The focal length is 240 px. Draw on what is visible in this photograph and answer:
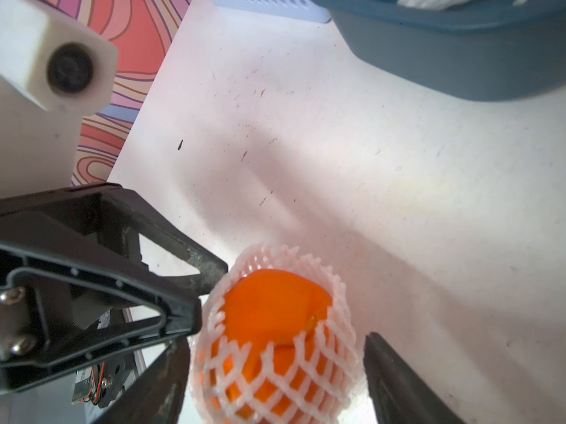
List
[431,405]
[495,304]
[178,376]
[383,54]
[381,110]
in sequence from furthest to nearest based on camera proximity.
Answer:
[381,110] → [383,54] → [495,304] → [178,376] → [431,405]

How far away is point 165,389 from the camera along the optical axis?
7.5 cm

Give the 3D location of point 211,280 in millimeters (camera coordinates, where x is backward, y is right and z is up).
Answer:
(-132, -40, -36)

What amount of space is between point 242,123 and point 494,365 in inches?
9.81

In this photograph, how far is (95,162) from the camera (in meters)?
0.498

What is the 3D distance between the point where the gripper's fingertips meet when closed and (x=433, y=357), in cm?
8.1

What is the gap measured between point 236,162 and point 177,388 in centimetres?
19.0

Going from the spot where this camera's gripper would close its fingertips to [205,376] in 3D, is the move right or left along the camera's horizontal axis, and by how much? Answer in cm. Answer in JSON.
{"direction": "left", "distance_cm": 2.8}

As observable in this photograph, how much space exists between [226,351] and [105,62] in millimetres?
134

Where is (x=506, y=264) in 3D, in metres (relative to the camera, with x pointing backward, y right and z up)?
(-0.112, 0.103, -0.023)

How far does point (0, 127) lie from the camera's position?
0.097 metres

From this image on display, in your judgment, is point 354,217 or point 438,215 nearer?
point 438,215

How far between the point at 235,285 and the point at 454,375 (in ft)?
0.364

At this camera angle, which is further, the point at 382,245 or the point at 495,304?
the point at 382,245

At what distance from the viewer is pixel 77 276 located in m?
0.097

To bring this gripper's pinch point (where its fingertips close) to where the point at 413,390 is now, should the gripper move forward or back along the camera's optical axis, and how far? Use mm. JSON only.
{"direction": "back", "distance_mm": 29}

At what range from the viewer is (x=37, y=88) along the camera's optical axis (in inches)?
3.60

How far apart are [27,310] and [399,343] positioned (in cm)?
17.6

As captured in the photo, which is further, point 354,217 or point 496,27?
point 354,217

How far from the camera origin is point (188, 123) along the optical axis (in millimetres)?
320

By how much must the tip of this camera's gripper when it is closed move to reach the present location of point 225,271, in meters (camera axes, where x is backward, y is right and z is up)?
(-0.037, -0.031, 0.020)

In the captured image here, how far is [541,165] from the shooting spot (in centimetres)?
11.2

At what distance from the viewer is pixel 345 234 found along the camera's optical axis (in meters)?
0.158

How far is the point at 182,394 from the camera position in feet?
0.288

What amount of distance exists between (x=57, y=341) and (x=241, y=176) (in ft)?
0.542

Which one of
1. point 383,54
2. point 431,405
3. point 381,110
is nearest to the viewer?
point 431,405

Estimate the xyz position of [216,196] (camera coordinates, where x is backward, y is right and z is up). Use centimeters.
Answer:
(-24.8, -7.0, 1.5)
